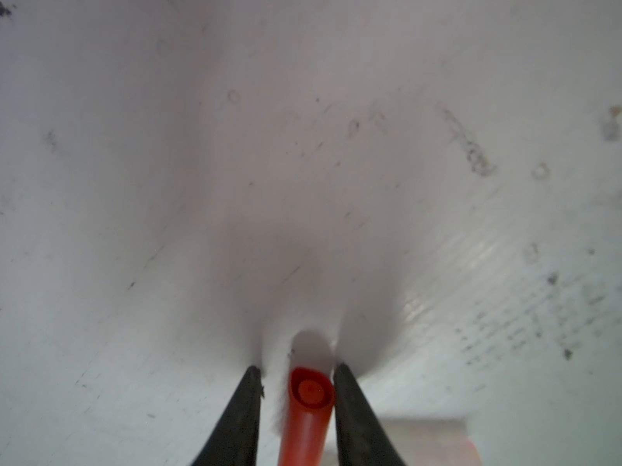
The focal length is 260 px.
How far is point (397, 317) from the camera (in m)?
0.086
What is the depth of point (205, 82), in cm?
7.5
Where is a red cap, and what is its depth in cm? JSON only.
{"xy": [310, 385], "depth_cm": 9.2}
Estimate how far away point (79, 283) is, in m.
0.099
